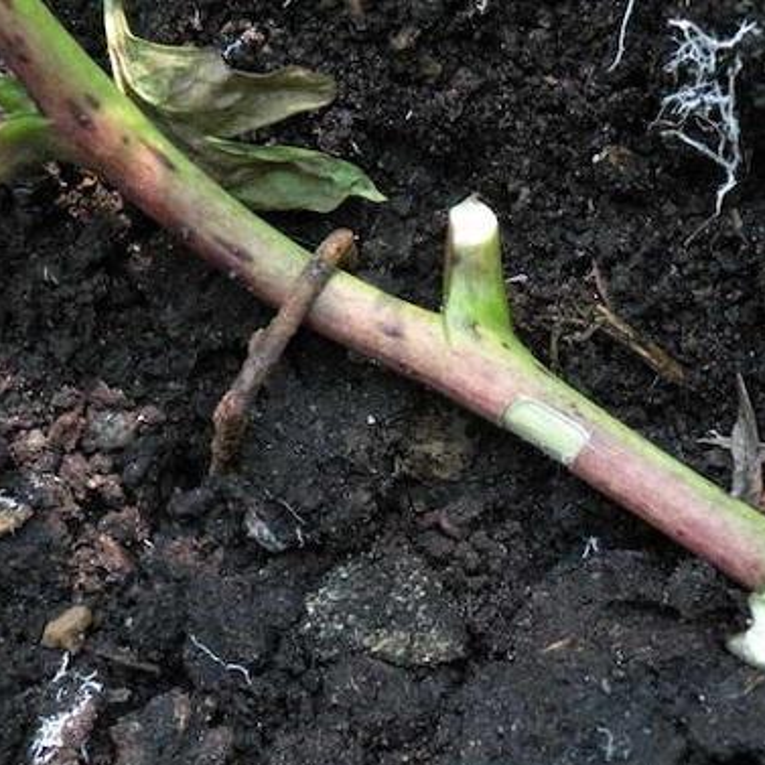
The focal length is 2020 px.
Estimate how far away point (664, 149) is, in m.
0.497
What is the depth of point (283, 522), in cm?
48.5
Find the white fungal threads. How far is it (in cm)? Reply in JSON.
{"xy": [707, 98], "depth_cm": 48.2}
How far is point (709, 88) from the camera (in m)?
0.482
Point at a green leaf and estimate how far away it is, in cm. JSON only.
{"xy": [285, 177], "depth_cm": 50.5}
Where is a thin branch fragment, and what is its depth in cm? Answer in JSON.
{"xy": [272, 348], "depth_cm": 48.3}
